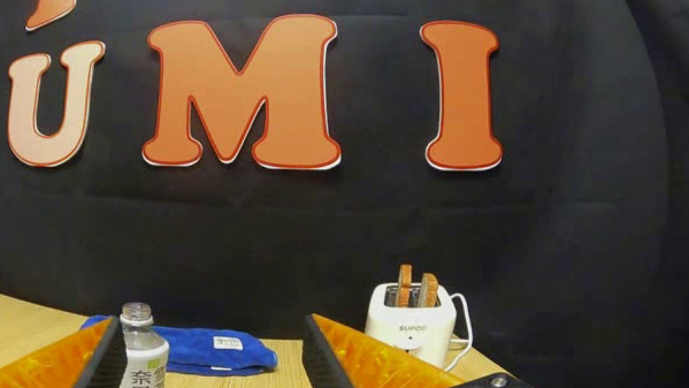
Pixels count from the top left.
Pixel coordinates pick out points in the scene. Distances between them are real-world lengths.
For the log: distance between the spot at (252, 313) and the spot at (323, 256)?
=> Approximately 0.163 metres.
I'd like the distance from the camera to the spot at (357, 250).
=> Approximately 0.573 metres.
Give me the range from the camera to the spot at (323, 256).
=> Close to 0.572 metres.
Give me the depth of the spot at (66, 325).
=> Estimated at 0.507 metres.
What's the z-distance of the spot at (252, 313) from the camera?
=> About 0.572 metres.
